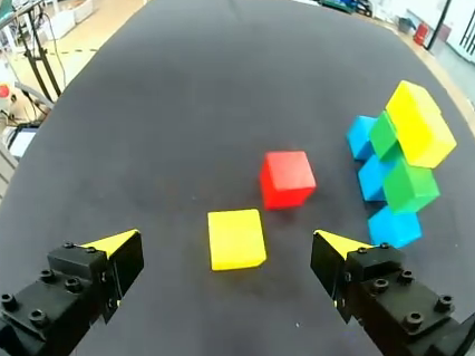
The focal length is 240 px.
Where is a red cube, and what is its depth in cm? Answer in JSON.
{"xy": [287, 175], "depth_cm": 15.1}
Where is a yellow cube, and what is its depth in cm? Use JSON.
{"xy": [236, 246], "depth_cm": 11.9}
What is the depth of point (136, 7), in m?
2.472
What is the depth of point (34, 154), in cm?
17.2
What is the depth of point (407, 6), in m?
3.092
